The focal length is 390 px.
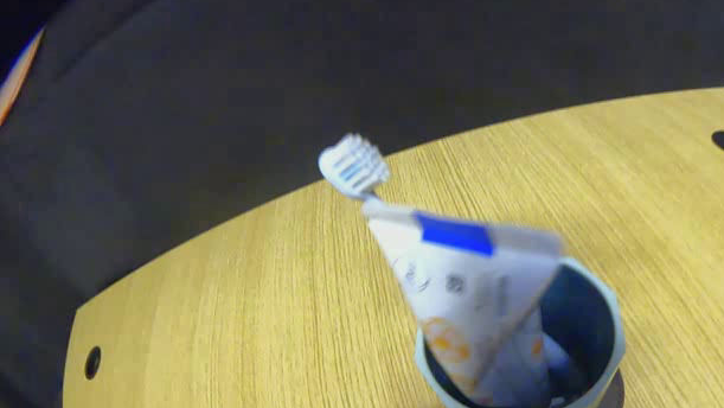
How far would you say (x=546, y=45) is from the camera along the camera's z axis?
1.111 ft

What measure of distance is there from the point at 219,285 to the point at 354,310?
20.1 cm

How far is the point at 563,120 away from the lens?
0.426 meters

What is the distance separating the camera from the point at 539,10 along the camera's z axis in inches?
12.06

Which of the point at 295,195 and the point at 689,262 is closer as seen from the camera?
the point at 689,262

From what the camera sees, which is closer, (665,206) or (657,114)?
(665,206)

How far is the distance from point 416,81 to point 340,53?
8.6cm

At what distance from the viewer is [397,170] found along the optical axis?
446 millimetres

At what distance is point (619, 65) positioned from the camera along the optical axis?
0.352m

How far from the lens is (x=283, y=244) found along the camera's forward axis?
1.445ft

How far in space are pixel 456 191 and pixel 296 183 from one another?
7.62 inches

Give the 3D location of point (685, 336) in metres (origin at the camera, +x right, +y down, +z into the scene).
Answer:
(0.234, 0.106, 0.187)

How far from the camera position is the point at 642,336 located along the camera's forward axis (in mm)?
204

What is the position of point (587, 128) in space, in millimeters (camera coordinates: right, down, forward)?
(266, -119, 405)

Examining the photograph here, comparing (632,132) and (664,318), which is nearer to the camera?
(664,318)

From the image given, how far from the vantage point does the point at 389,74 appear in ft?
1.186

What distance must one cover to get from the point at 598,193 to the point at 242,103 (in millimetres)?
378

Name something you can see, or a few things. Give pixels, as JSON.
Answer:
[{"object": "white toothpaste tube", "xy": [471, 298]}, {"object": "toothbrush", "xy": [354, 164]}]
